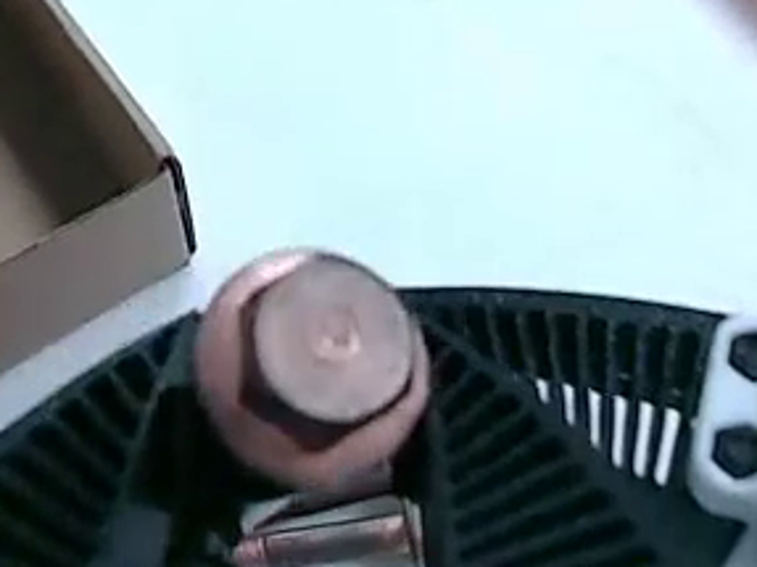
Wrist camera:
Input: How wide must the gripper open to fit around the copper-coloured bolt located at (309, 346)?
Output: 21 millimeters
Input: Quick one: depth of the copper-coloured bolt located at (309, 346)?
Output: 109 millimeters
